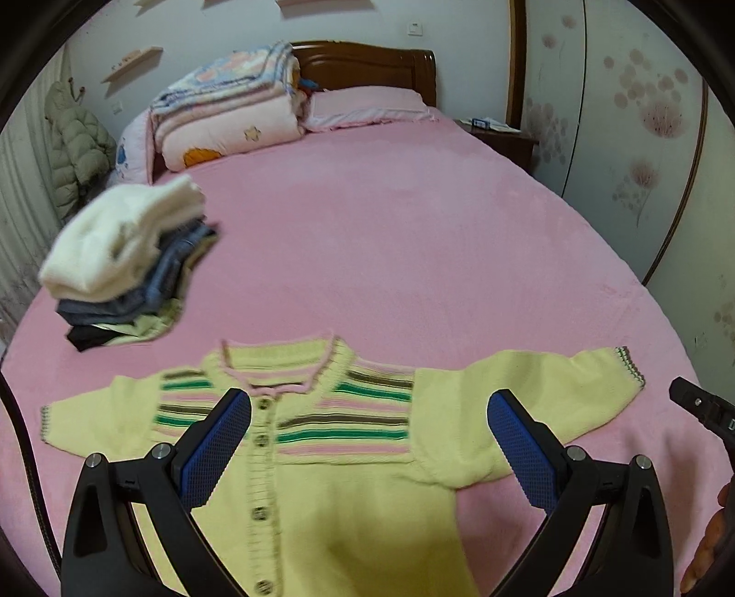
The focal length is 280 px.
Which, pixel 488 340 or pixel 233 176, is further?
pixel 233 176

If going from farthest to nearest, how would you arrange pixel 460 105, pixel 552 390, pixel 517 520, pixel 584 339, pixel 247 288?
pixel 460 105
pixel 247 288
pixel 584 339
pixel 552 390
pixel 517 520

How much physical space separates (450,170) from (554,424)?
2.106 feet

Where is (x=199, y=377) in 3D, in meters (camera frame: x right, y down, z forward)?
(-0.185, 0.074, 0.269)

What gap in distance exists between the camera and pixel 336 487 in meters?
0.197

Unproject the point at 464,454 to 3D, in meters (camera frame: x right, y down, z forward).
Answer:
(0.080, 0.116, 0.199)

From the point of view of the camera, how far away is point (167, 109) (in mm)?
708

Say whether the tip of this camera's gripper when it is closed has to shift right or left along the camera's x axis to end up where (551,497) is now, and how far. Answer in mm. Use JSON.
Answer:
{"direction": "right", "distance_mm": 53}

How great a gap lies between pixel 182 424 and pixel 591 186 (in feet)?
5.356

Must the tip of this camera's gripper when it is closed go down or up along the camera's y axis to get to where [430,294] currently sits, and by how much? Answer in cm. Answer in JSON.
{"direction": "up", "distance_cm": 5.6}

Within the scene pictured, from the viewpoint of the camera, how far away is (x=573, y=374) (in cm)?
22.7

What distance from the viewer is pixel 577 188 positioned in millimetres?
1057

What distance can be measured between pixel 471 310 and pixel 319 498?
0.852ft

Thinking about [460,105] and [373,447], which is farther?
[460,105]

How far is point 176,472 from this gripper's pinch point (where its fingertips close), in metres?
0.091

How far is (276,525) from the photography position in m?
0.170

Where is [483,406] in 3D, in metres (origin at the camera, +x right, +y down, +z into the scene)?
(0.099, 0.080, 0.214)

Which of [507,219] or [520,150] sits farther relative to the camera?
[520,150]

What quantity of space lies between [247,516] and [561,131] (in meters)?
1.858

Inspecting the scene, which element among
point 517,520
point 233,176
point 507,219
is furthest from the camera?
point 233,176

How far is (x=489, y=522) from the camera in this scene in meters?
0.162

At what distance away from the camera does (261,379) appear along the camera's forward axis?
273mm

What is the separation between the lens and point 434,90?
122.2cm

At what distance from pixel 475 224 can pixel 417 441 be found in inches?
15.14

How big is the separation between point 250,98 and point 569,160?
1547 millimetres

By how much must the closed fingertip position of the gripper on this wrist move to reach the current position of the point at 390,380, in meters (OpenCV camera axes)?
(0.023, 0.031, 0.134)

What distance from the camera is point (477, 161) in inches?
27.71
